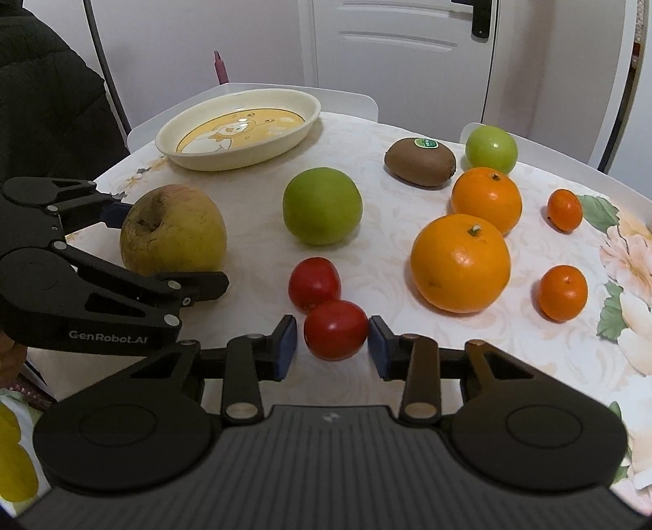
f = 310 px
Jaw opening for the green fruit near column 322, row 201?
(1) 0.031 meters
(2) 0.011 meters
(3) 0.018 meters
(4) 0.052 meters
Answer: 4
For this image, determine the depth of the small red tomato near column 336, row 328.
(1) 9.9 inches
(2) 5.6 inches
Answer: 2
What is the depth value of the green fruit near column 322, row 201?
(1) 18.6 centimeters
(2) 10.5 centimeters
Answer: 1
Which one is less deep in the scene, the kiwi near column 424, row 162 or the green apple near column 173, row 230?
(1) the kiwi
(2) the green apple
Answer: 2
